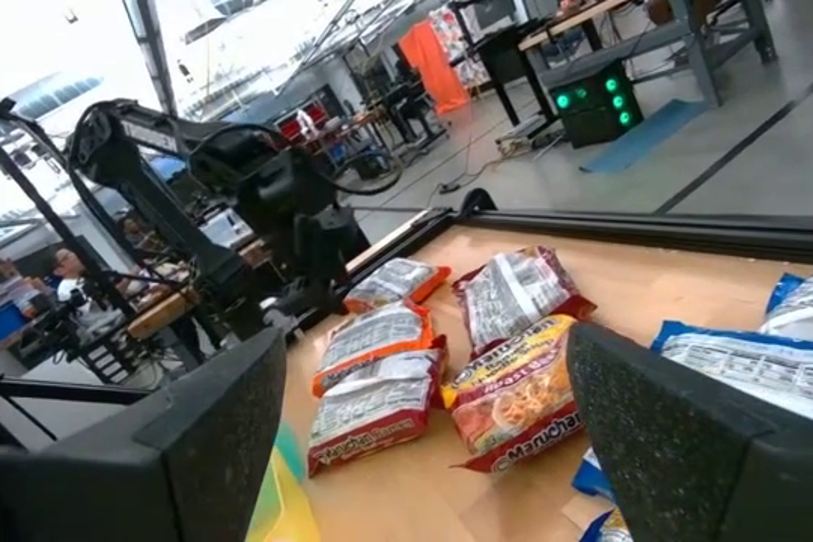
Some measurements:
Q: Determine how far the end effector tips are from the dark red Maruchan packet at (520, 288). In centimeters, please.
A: 35.3 centimeters.
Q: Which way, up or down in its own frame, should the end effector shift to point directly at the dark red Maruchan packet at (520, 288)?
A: Down.
